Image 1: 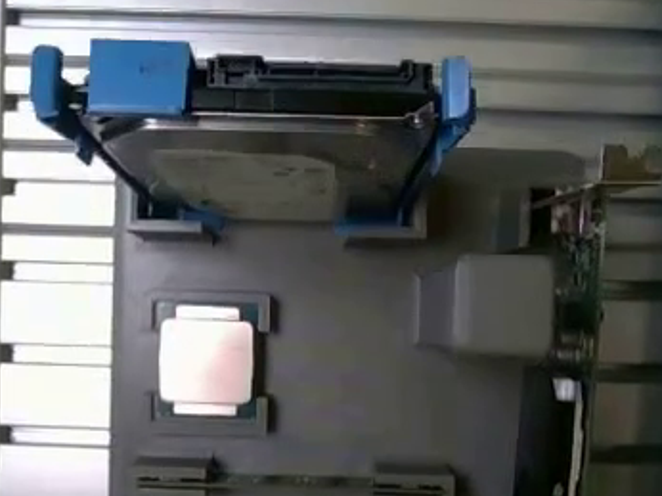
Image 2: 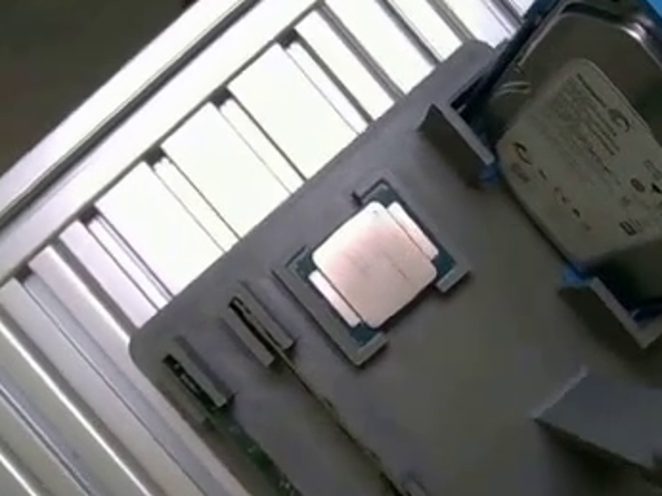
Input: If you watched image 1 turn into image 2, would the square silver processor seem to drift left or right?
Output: right
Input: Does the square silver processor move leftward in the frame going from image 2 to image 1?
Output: yes
